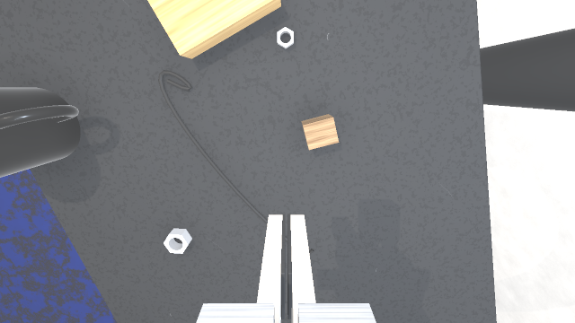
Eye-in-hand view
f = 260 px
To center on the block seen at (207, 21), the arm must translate left.
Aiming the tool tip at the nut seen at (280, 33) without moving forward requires 1 cm left and 11 cm up.
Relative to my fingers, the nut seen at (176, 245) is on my left.
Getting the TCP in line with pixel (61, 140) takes 23 cm left and 0 cm up.
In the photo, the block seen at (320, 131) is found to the right of the gripper.
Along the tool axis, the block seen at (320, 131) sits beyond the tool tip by 15 cm.
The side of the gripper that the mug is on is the left.
